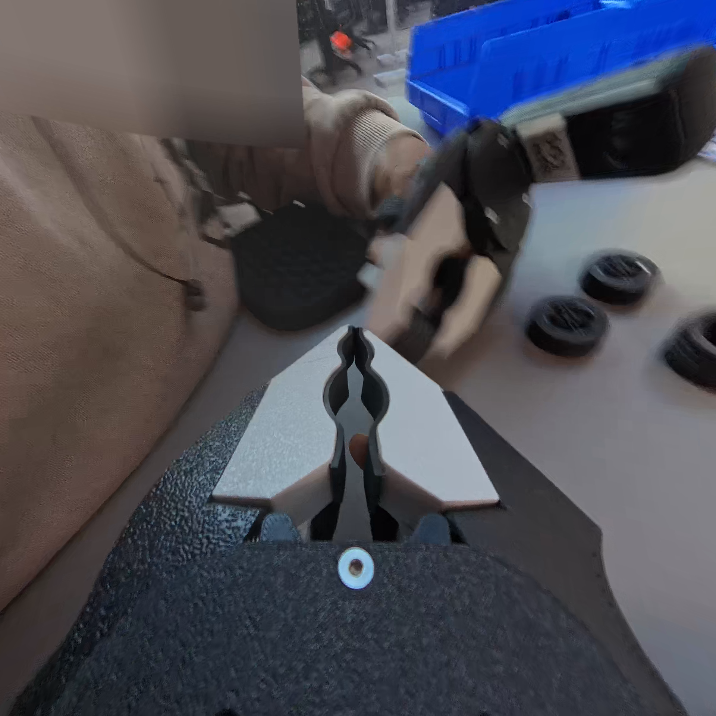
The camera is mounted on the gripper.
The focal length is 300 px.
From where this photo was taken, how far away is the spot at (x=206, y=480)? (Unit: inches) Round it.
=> around 3 inches
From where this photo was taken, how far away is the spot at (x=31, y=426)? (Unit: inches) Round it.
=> around 6 inches
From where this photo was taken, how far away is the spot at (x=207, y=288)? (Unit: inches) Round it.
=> around 9 inches
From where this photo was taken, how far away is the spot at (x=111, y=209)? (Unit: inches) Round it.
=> around 7 inches
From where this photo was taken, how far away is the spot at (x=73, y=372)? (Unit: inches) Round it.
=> around 6 inches
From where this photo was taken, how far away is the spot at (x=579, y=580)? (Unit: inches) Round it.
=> around 2 inches
